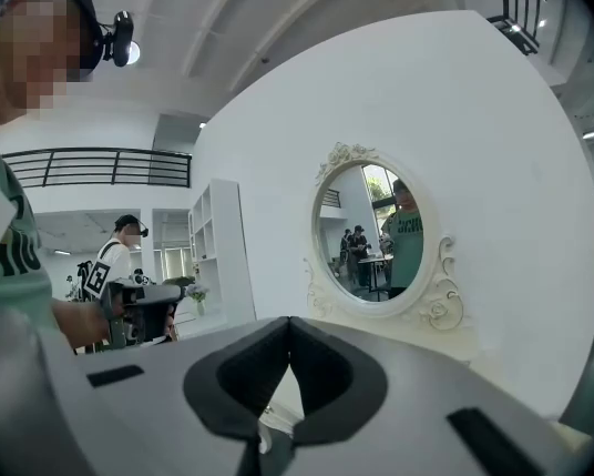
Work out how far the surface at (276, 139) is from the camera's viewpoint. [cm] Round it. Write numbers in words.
Ninety-seven centimetres
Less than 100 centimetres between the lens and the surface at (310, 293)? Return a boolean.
True
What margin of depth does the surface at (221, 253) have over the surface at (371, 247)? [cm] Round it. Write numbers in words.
Fifty-eight centimetres
